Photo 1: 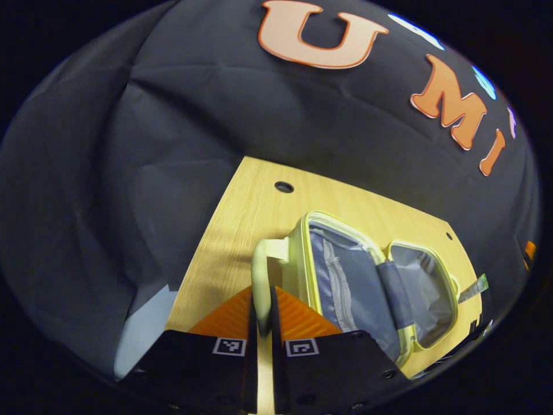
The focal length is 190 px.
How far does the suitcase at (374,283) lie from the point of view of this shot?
Approx. 196 mm.

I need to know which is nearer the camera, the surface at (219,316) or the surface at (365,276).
The surface at (219,316).

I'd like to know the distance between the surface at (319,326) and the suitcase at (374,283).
Approx. 170 mm.

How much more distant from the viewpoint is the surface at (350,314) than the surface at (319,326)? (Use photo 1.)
Approx. 82 mm.

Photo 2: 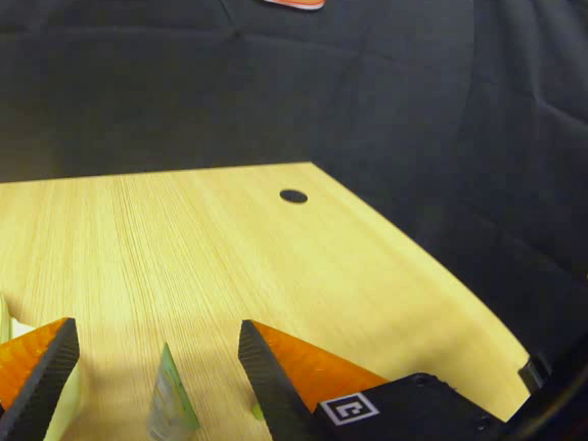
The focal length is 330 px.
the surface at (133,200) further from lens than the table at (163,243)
Yes.

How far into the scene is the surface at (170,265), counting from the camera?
Approx. 387 mm.

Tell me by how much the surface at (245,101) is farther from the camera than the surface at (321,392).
Approx. 446 mm.

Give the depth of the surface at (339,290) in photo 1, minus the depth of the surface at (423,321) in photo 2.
-241 mm.

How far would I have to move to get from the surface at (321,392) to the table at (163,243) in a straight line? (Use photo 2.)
Approx. 373 mm.

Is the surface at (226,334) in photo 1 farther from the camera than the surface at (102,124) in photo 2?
No.

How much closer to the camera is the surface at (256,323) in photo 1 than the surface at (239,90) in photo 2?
445 mm.

